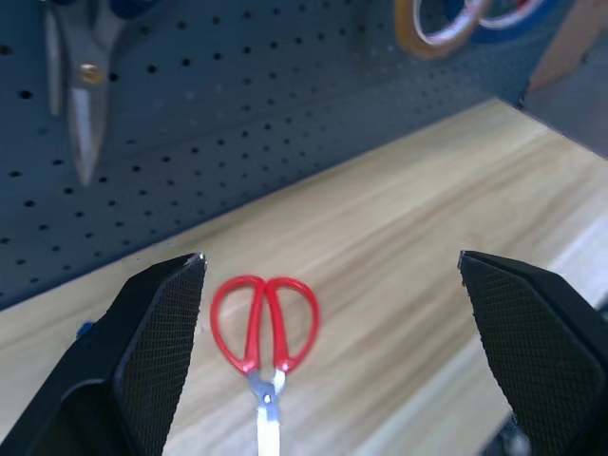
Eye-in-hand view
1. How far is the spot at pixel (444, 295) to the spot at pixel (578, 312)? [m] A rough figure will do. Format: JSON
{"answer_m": 0.28}
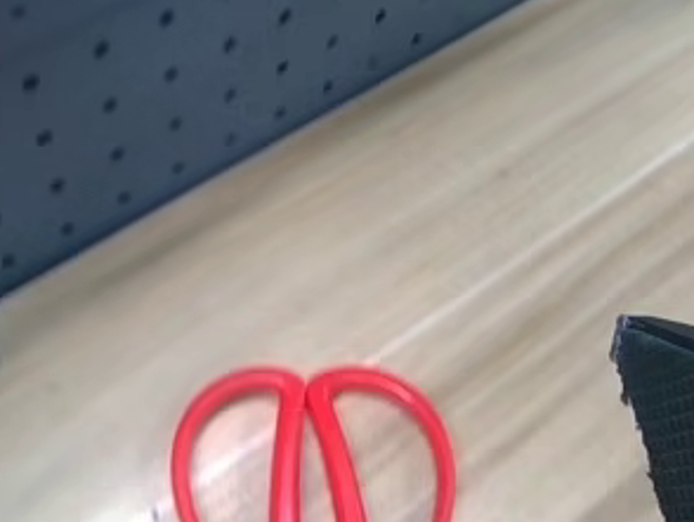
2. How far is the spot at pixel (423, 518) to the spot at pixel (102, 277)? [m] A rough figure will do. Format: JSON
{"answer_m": 0.14}
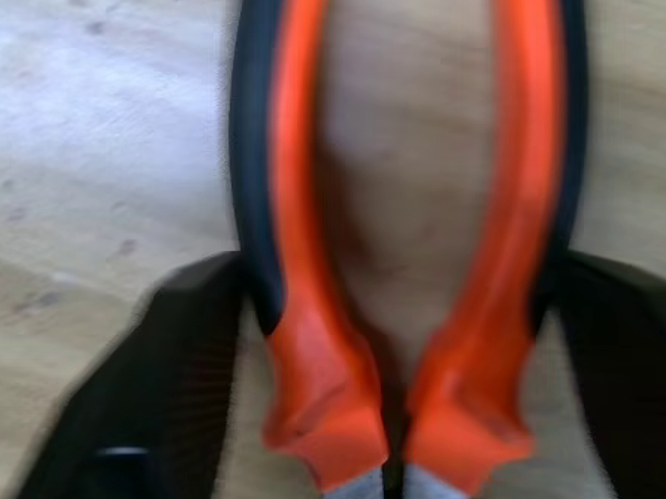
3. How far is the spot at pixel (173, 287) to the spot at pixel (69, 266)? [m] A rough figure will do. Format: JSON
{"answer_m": 0.04}
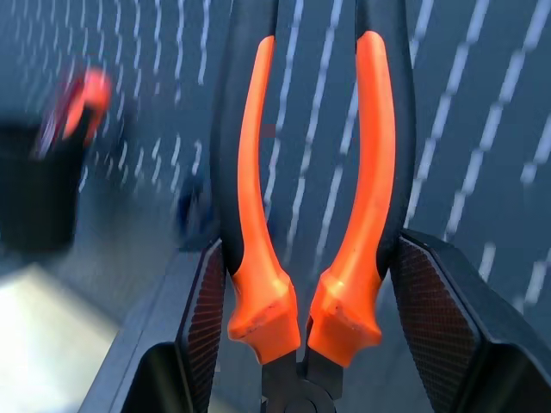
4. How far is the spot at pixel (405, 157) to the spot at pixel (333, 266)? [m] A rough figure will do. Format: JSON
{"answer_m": 0.03}
